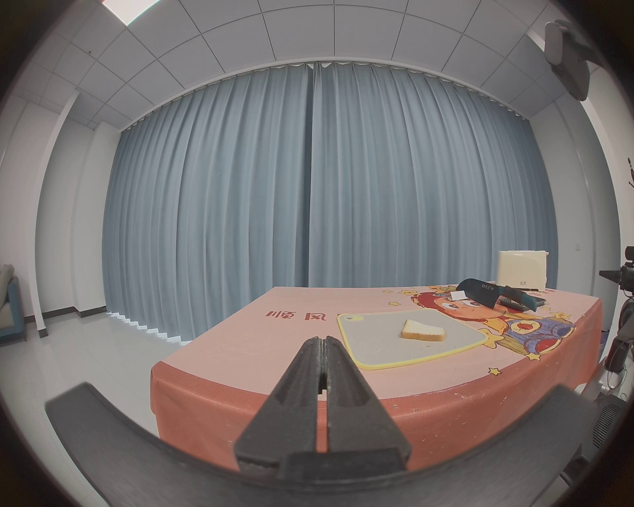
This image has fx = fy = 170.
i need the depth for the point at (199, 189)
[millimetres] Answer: about 1291 millimetres
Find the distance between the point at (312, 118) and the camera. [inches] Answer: about 46.2 inches
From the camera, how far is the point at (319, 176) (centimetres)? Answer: about 118.5 centimetres
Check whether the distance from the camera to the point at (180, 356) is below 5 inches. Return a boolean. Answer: false
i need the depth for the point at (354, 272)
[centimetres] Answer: about 123.4 centimetres
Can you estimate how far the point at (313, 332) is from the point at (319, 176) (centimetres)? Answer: about 113.0 centimetres
